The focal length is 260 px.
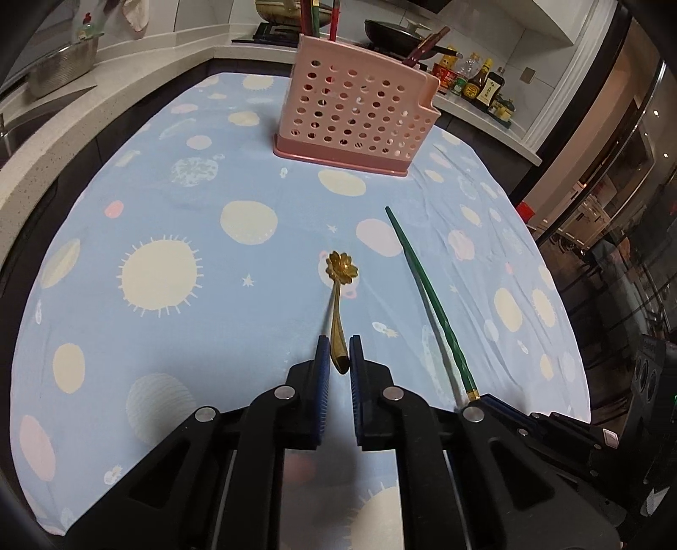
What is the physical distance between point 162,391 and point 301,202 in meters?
0.197

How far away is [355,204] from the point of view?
10.31 inches

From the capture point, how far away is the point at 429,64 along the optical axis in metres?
0.954

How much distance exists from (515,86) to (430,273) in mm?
1452

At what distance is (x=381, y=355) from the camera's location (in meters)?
0.177

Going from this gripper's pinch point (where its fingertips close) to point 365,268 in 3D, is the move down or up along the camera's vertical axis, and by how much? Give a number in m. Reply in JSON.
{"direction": "up", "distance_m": 0.040}

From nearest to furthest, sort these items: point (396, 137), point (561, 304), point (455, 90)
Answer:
point (396, 137) → point (561, 304) → point (455, 90)

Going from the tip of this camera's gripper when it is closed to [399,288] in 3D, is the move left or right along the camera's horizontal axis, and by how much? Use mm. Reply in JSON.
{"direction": "right", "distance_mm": 51}

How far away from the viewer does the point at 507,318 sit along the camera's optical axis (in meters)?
0.241

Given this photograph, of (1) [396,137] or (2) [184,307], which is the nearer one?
(2) [184,307]

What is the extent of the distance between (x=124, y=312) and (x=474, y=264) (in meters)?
0.335

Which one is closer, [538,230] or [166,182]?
[166,182]

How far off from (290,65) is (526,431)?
859 mm

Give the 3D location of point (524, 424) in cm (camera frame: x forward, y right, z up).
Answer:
(11.9, 12.3, -10.0)

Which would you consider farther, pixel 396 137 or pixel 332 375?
pixel 396 137

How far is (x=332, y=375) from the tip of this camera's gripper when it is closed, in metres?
0.041

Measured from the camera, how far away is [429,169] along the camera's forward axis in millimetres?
376

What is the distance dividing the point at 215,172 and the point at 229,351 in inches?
7.04

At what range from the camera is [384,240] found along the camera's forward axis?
243mm

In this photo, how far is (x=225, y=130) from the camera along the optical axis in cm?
27.3

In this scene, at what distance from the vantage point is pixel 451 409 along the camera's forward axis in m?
0.165

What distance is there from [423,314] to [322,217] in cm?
12.5

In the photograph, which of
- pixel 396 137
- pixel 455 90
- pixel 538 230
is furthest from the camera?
pixel 538 230

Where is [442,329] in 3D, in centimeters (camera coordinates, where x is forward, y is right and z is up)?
(20.6, 8.8, -4.6)

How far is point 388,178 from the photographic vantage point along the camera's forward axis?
1.032ft

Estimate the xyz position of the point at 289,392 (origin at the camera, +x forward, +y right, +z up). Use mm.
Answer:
(80, -16, -39)

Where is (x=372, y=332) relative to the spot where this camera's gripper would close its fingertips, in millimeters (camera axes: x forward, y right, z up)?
(54, 25, -7)
